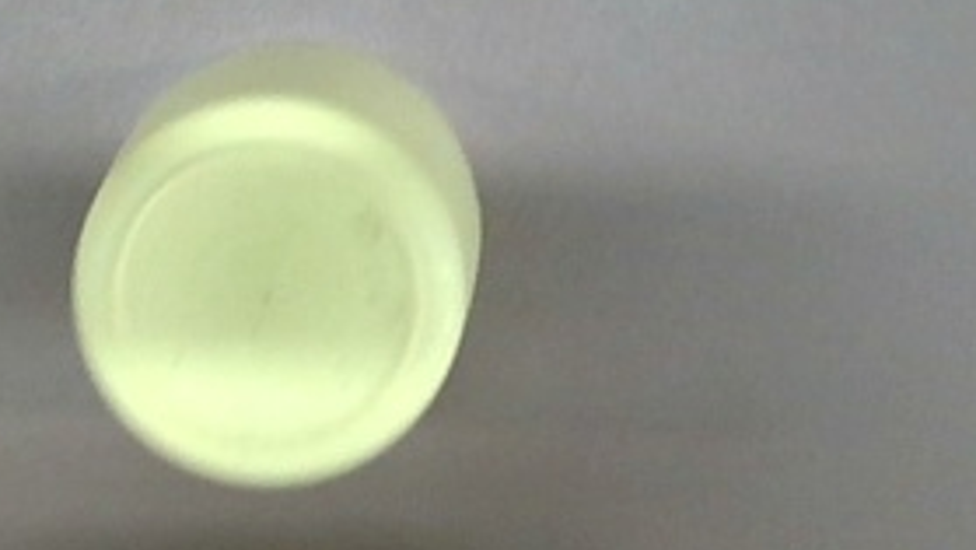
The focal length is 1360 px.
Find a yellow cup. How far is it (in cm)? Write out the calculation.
Position in the image: (271, 275)
Edges: (107, 179), (458, 354)
Size in pixels = √((458 − 107)² + (354 − 179)²) = 392 px
Actual size ≈ 5.6 cm
Distance from the camera = focal length × actual size ÷ size in pixels = 1360 × 5.6 ÷ 392 = 19.4 cm
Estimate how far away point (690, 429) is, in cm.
28.0
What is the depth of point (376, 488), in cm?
28.2
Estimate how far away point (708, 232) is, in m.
0.27
